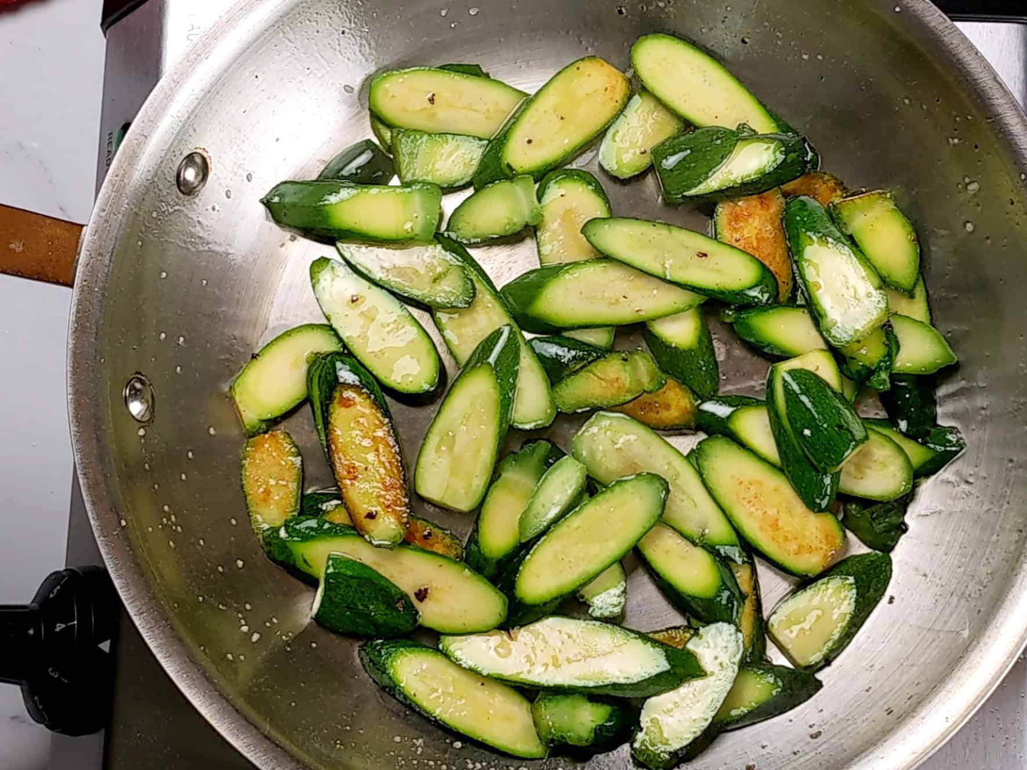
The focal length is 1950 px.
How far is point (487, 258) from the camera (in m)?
0.598
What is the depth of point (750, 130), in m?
0.580
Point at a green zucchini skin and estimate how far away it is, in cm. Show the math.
Location: (361, 602)
Edges: (320, 583), (416, 625)
Size in pixels = √((416 − 320)² + (625 − 583)²) = 105 px
Actual size ≈ 2.9 cm
Distance from the camera = focal length × actual size ÷ size in pixels = 1950 × 2.9 ÷ 105 = 53.9 cm
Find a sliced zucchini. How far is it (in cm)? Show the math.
Location: (576, 657)
Edges: (441, 646), (700, 667)
Size in pixels = √((700 − 441)² + (667 − 646)²) = 260 px
Actual size ≈ 7.3 cm
Distance from the camera = focal length × actual size ÷ size in pixels = 1950 × 7.3 ÷ 260 = 54.8 cm
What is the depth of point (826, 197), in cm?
59.1
